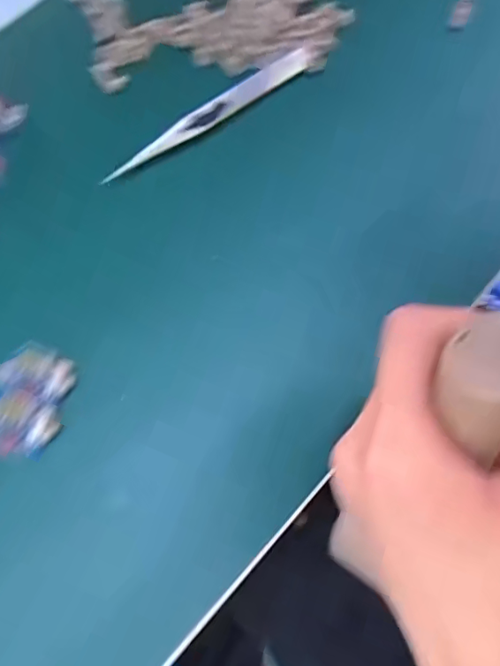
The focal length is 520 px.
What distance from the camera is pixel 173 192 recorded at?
12.16 inches

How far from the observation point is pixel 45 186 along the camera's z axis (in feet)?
0.900

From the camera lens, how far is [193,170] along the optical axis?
0.303m

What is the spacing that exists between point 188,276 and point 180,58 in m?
0.135

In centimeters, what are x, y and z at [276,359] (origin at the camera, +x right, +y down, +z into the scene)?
(2.3, 2.3, 44.1)

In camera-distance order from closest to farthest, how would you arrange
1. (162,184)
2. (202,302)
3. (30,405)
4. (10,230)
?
(30,405), (10,230), (162,184), (202,302)

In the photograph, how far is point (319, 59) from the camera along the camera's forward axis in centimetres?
28.9

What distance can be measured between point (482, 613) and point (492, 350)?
0.240 ft

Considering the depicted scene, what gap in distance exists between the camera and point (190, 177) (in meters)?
0.308

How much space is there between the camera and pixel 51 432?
0.228 meters

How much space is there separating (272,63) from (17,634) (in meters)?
0.345

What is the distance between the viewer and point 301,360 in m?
0.446

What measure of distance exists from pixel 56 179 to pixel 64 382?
0.114 m

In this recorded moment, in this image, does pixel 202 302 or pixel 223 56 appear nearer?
pixel 223 56

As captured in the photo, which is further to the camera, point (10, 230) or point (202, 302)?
point (202, 302)

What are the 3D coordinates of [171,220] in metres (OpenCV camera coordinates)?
(-0.049, -0.071, 0.325)

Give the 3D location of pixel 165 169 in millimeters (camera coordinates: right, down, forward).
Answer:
(-47, -92, 291)

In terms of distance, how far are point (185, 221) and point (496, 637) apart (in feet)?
0.883

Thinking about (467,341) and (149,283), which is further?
(149,283)

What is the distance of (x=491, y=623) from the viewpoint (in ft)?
0.470

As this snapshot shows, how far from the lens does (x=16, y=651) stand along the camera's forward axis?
28.0cm

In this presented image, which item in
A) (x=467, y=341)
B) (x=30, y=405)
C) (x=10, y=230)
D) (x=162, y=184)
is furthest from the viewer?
(x=162, y=184)

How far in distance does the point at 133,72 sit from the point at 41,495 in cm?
25.7
